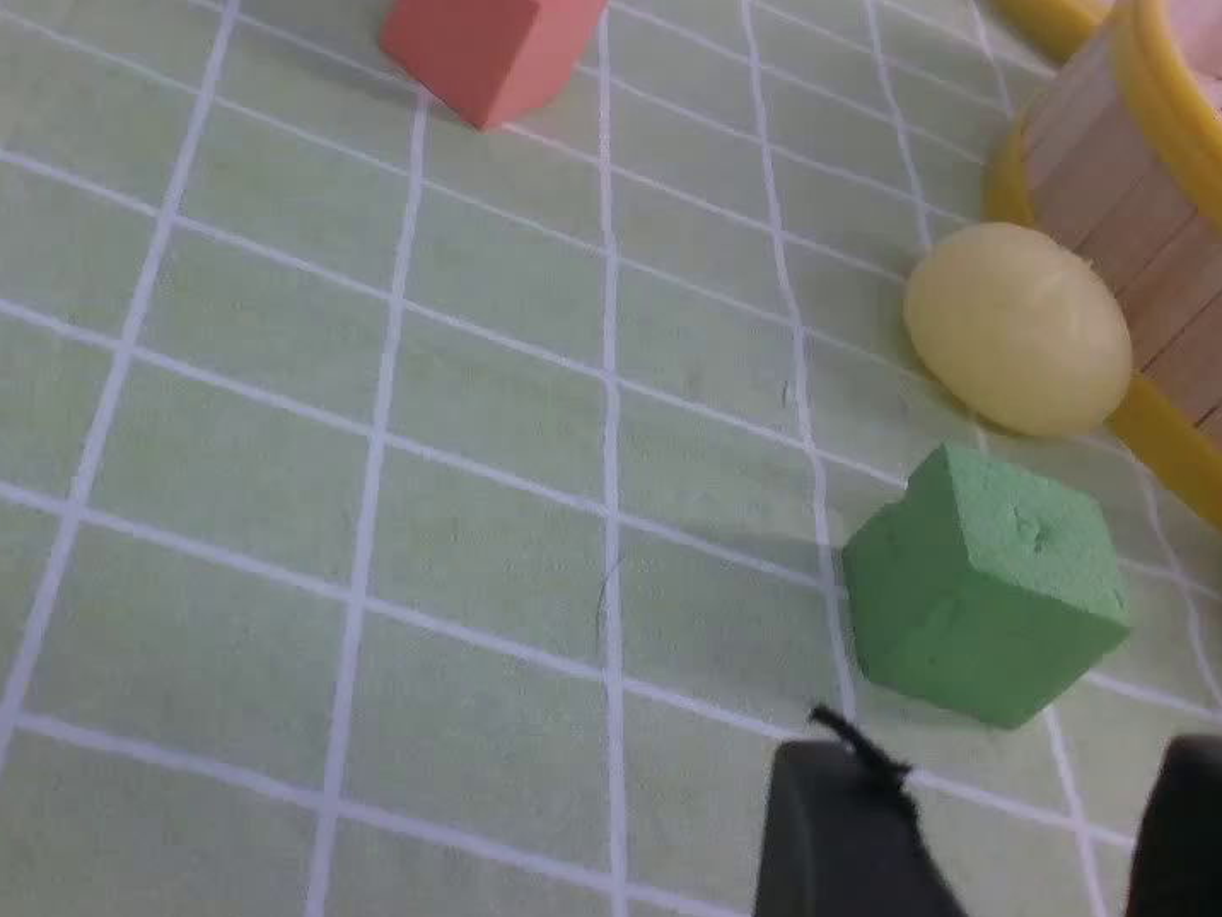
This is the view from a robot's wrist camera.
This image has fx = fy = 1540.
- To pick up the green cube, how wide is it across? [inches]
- 2.1 in.
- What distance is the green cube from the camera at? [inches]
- 10.7 in.
